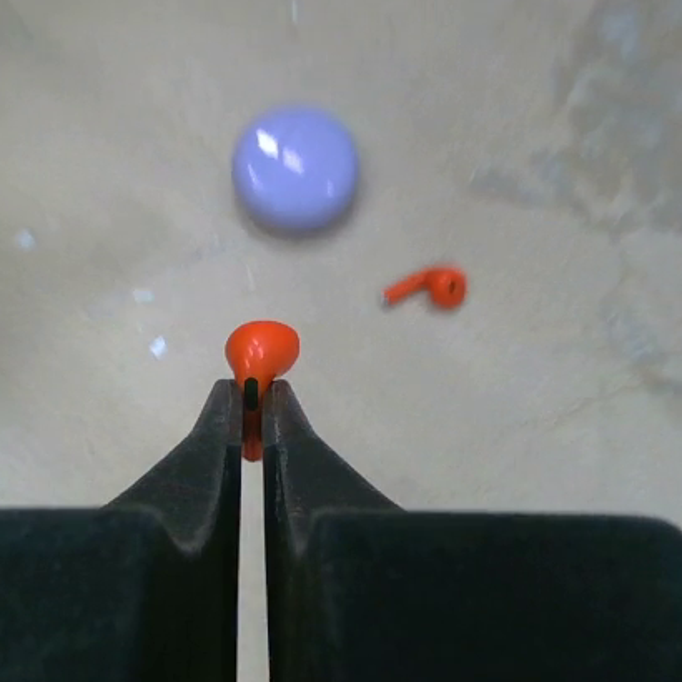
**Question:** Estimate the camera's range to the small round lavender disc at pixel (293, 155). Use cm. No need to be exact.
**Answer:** 25 cm

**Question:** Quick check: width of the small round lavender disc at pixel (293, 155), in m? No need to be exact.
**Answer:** 0.05 m

